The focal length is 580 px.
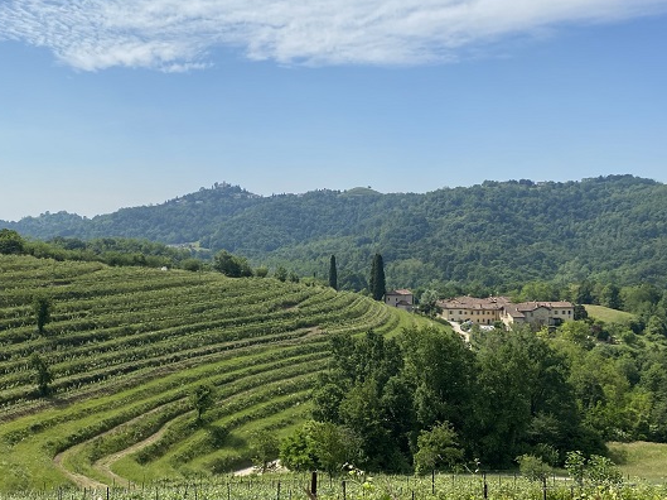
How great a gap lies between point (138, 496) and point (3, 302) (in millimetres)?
46088

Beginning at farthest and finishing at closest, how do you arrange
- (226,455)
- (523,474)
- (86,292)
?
1. (86,292)
2. (226,455)
3. (523,474)

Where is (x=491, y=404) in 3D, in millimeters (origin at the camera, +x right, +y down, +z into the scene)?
(10100, 9870, 38229)

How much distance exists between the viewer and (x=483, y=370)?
39.7 metres

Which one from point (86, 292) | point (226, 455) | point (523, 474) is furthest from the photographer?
point (86, 292)

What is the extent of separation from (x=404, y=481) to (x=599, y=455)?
1874 centimetres

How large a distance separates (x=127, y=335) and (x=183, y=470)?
24.1 m

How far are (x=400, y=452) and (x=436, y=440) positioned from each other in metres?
3.59

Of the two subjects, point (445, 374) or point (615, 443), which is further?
point (615, 443)

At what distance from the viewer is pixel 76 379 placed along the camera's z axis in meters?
47.7

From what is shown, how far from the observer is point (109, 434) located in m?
40.9

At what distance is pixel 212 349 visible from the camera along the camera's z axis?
60.0 metres

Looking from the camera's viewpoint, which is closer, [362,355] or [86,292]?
[362,355]

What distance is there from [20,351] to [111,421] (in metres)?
13.8

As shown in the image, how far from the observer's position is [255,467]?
3950 cm

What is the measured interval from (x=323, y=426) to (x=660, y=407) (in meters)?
38.3

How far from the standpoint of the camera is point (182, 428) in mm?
43414

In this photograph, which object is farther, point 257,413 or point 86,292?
point 86,292

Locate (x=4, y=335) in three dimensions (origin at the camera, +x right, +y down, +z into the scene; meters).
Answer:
(-29.59, 7.60, 51.69)

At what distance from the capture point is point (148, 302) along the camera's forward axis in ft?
222

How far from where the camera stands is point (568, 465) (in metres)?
34.5

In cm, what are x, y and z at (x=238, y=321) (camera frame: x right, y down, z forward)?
(-1132, 841, 6917)

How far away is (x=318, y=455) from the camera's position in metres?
34.2
